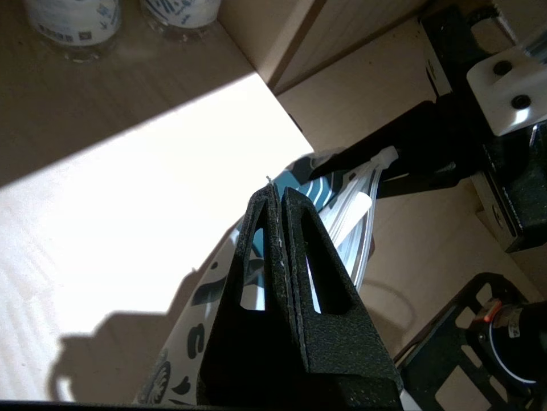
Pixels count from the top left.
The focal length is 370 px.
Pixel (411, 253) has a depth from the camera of 1336 millimeters.
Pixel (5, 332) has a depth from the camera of 218 millimeters.
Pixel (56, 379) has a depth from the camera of 221 millimeters.
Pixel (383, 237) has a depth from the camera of 1311 millimeters.
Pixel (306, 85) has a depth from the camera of 1504 millimeters.
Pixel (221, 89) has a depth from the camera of 333 millimeters.
